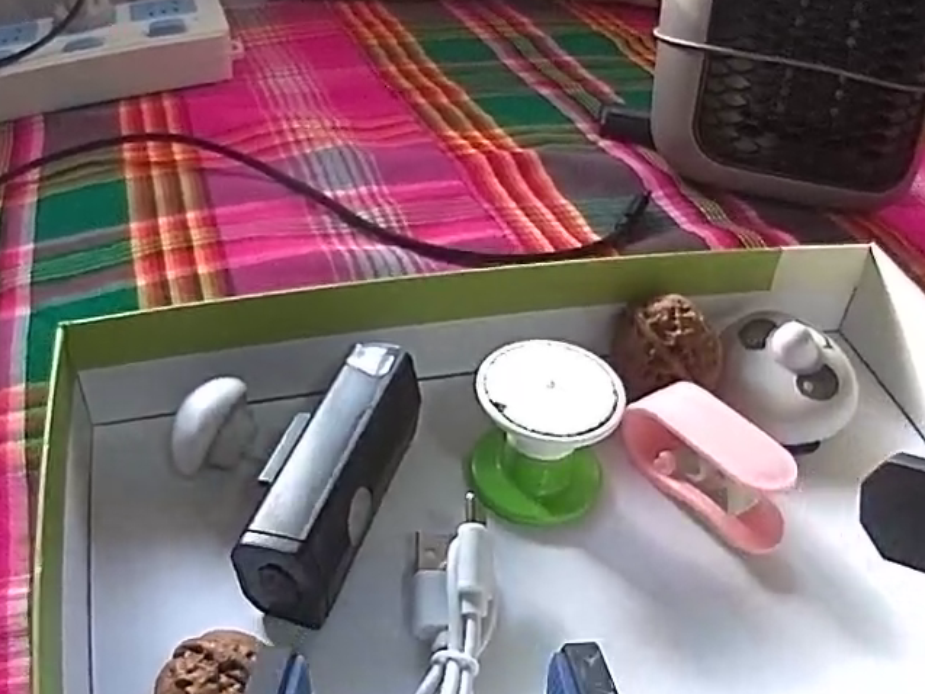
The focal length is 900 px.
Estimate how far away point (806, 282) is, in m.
0.26
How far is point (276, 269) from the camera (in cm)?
27.4
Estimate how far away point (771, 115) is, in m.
0.30
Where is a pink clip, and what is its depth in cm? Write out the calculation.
Location: (696, 447)
Edge pixels: (681, 505), (747, 422)
Size in pixels = sqrt((747 - 681)**2 + (505 - 422)**2) = 106 px
Actual size ~ 2.6 cm
Depth = focal length * actual size / size in pixels = 900 * 2.6 / 106 = 22.1 cm
